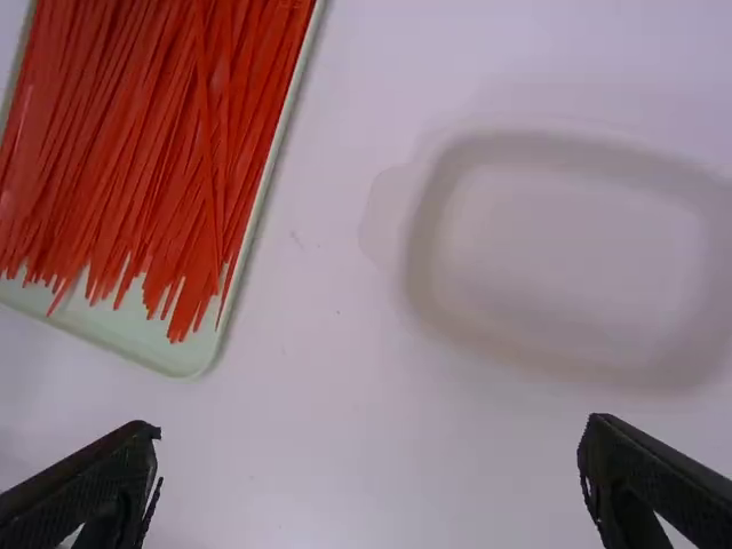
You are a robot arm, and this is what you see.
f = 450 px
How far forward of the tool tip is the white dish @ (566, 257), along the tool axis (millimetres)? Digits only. 188
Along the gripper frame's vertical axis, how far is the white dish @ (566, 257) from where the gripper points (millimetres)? down: 37
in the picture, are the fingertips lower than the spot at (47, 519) no
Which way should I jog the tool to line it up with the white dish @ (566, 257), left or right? right
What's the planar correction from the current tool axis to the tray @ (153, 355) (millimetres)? left: 169, down: 133
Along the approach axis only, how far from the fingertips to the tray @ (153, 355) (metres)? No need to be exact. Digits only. 0.22
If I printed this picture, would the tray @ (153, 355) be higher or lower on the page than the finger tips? higher
